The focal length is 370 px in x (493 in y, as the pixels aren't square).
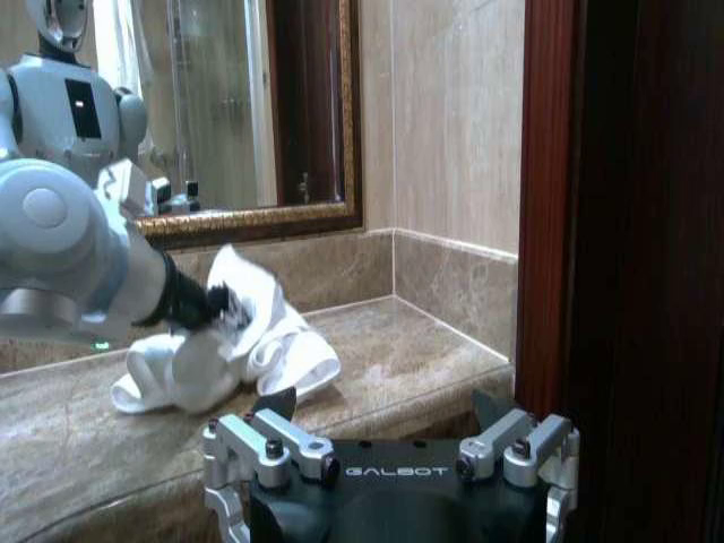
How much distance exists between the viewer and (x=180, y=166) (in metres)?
2.23

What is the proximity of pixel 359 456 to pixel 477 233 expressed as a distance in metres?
0.51

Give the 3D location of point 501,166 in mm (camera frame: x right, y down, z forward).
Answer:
(202, -120, 540)

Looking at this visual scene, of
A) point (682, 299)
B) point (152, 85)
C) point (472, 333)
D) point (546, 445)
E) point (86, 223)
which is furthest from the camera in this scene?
point (152, 85)

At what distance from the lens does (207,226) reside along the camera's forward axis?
0.65m

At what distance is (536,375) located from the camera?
49.1cm

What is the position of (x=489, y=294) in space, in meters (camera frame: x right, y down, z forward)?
(0.191, 0.021, 0.562)

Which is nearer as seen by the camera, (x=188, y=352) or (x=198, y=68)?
(x=188, y=352)

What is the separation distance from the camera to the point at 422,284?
28.38 inches

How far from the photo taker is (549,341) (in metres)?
0.47

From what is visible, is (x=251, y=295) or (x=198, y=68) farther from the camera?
(x=198, y=68)

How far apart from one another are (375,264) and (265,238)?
0.24 metres

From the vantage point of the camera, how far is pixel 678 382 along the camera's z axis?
0.44 m

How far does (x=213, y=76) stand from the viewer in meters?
2.20

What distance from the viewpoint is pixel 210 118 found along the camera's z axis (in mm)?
2260

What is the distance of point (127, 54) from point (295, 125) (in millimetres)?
938

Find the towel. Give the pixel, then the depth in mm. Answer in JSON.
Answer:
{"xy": [284, 345], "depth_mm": 460}

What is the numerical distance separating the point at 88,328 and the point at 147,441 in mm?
147
